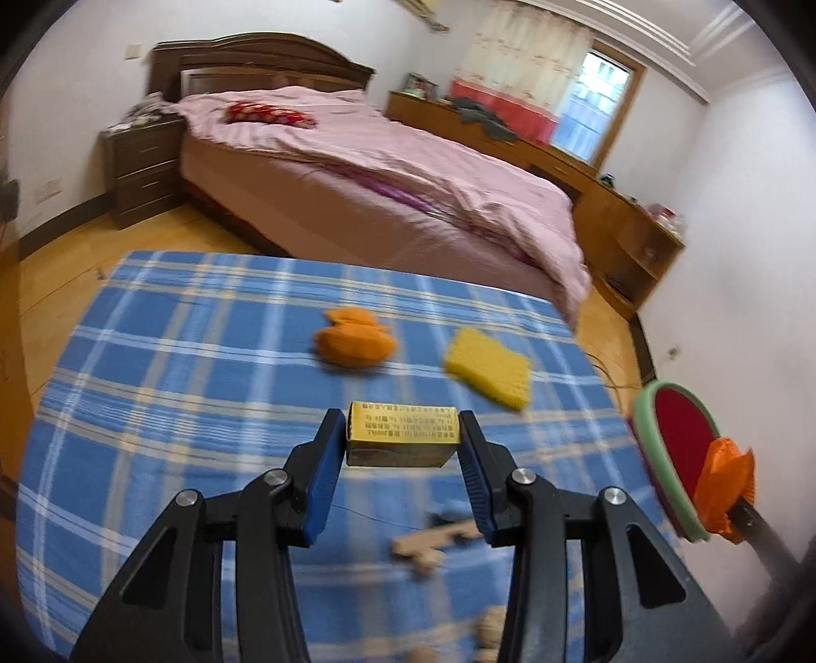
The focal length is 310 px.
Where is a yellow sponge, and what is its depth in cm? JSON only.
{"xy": [490, 373], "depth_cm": 26.0}
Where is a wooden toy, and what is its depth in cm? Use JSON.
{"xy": [434, 546], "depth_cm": 14.7}
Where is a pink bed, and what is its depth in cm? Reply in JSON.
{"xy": [383, 174], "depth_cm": 84.3}
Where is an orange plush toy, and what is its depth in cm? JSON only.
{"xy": [355, 342], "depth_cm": 22.5}
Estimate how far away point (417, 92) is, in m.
2.70
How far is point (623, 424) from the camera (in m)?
0.29
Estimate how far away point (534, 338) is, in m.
0.35
